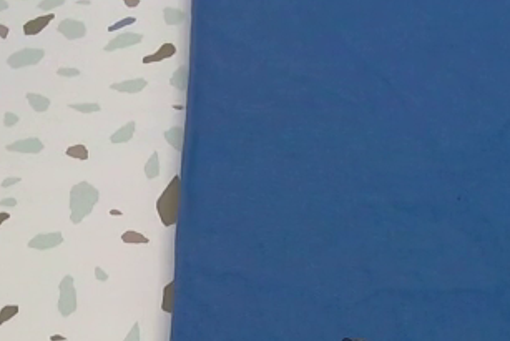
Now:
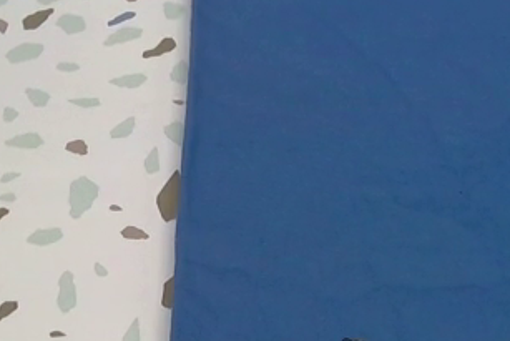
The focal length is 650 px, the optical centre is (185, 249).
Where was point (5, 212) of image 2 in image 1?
[6, 216]
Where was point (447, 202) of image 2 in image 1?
[445, 206]
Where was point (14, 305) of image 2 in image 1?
[14, 309]
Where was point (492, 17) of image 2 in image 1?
[490, 23]
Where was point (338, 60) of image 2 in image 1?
[336, 66]
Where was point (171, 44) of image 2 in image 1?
[171, 49]
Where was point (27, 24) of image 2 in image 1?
[28, 29]
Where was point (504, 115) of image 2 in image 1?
[501, 120]
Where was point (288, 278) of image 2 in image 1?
[287, 282]
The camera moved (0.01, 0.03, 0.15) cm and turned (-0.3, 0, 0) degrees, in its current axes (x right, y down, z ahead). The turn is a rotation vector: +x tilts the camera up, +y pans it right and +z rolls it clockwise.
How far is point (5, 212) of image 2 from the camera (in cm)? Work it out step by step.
Same point in image 1: (6, 216)
Lens distortion: small
With the camera's turn undone = (6, 216) rotated by (0.3, 0, 0) degrees = (6, 213)
Disparity in x = 6 - 5 = 1 px, too small to triangulate
Depth ≈ 27.1 cm
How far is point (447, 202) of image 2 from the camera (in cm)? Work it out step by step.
Same point in image 1: (445, 206)
Lens distortion: small
With the camera's turn undone = (445, 206) rotated by (0.3, 0, 0) degrees = (445, 203)
Disparity in x = 445 - 447 = -2 px, too small to triangulate
Depth ≈ 25.4 cm
